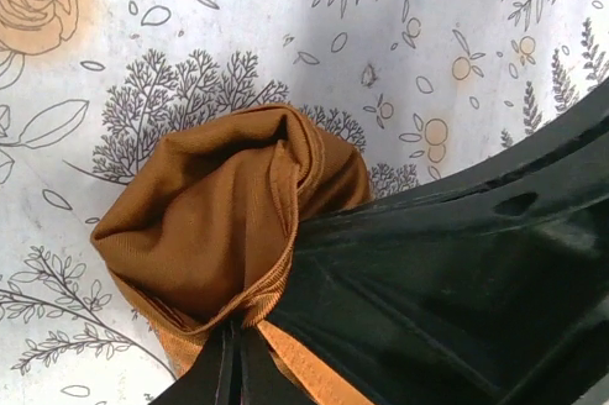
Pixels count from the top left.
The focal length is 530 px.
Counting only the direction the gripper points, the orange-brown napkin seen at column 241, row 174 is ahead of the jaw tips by 0.03 m.
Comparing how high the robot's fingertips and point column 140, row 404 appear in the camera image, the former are higher.
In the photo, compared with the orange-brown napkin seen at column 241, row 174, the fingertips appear lower.
